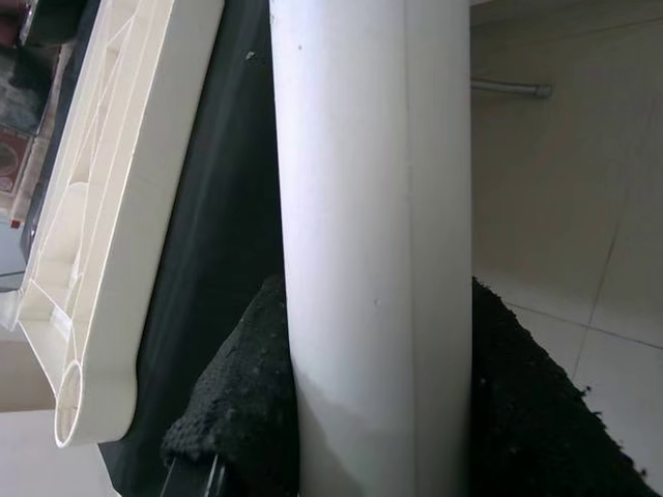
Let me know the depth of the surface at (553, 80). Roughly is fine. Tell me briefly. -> It's roughly 861 millimetres from the lens.
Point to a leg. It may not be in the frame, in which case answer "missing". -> (373, 259)
